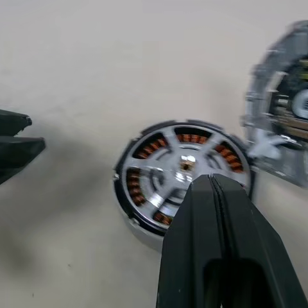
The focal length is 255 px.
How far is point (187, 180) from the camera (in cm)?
14.1
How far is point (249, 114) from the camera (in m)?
0.160
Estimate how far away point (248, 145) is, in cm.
16.1
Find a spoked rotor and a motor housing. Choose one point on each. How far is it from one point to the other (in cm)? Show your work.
Spoked rotor: at (185, 163), depth ≈ 14.6 cm
Motor housing: at (183, 182), depth ≈ 14.1 cm
Difference across the image ≈ 1.0 cm
Depth difference = 14.6 − 14.1 = 0.5 cm
Total distance = √(difference across the image² + depth difference²) = √(1.0² + 0.5²) = 1.1 cm
